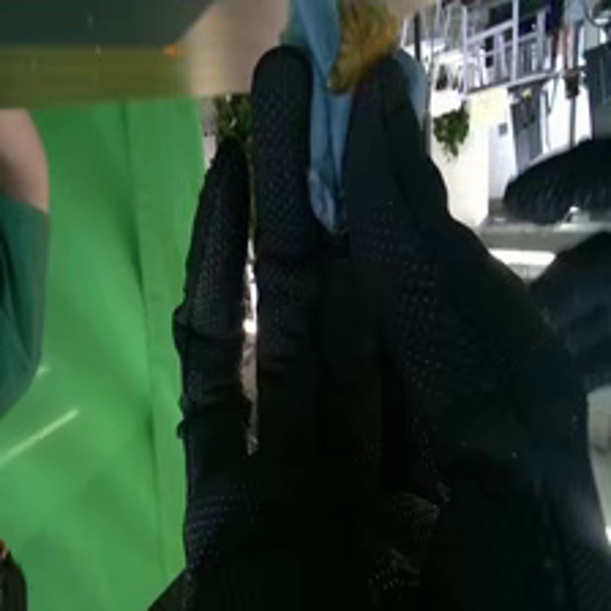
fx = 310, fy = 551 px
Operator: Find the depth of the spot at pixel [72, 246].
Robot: I'd say 100.4 cm.
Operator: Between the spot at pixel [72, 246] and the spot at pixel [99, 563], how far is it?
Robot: Around 67.7 cm, point to point.
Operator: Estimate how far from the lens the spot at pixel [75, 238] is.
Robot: Roughly 100.7 cm.
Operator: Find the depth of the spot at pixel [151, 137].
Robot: Close to 116.0 cm.
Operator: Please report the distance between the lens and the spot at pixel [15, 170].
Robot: It's 59.0 cm away.
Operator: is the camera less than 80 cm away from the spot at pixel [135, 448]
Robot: no
